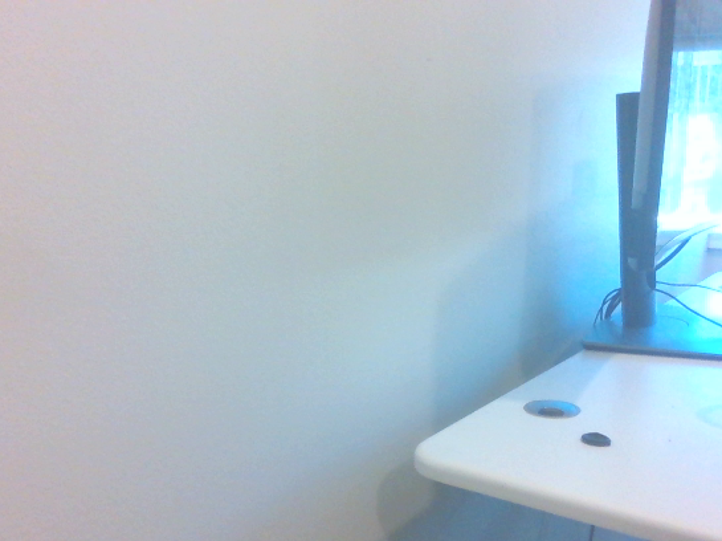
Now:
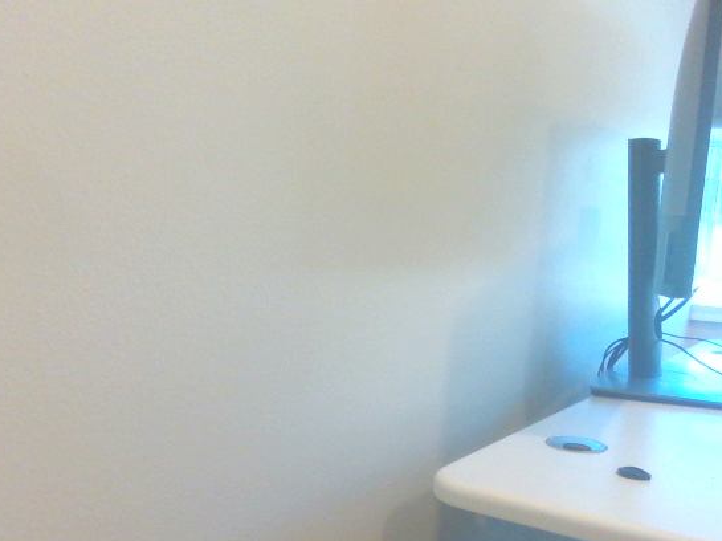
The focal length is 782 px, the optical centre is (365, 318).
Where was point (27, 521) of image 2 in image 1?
[44, 530]
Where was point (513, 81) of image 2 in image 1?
[488, 58]
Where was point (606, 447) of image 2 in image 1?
[579, 410]
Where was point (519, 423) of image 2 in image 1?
[515, 378]
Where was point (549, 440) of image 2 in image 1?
[527, 406]
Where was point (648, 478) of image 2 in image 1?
[608, 443]
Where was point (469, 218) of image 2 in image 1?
[448, 199]
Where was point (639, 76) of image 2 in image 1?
[635, 19]
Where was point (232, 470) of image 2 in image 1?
[225, 462]
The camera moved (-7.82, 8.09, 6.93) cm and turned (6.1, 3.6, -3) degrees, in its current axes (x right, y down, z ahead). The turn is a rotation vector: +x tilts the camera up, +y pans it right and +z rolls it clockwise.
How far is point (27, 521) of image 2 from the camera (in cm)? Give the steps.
Same point in image 1: (44, 530)
Lens distortion: small
Corrected for the turn = (44, 530) rotated by (-6.1, -3.6, 3) degrees = (-41, 610)
Shift in y = 610 − 521 = 89 px
Pixels from centre = 610 − 318 = 292 px
Depth = (focal length × move down − pixels from centre × move ahead) ÷ shift = (782 × 8.09 − 292 × 6.93) ÷ 89 = (6326.38 − 2023.56) ÷ 89 = 4302.82 ÷ 89 = 48.3 cm
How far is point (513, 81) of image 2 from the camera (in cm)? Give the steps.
Same point in image 1: (488, 58)
Lens distortion: small
Corrected for the turn = (488, 58) rotated by (-6.1, -3.6, 3) degrees = (446, 155)
Shift in y = 155 − 81 = 74 px
Pixels from centre = 155 − 318 = -163 px
Depth = (focal length × move down − pixels from centre × move ahead) ÷ shift = (782 × 8.09 − (-163) × 6.93) ÷ 74 = (6326.38 − (-1129.59)) ÷ 74 = 7455.97 ÷ 74 = 100.8 cm
